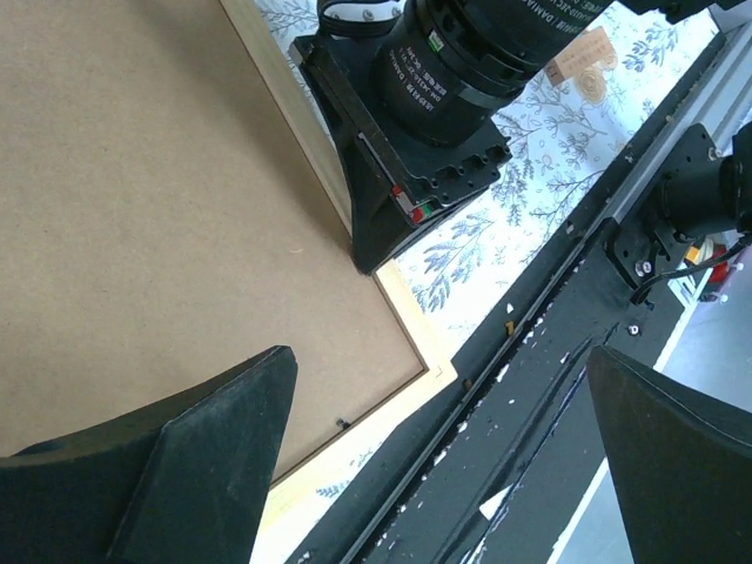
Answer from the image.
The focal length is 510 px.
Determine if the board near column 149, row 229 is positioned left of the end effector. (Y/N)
Y
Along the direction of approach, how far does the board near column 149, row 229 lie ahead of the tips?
10.2 cm
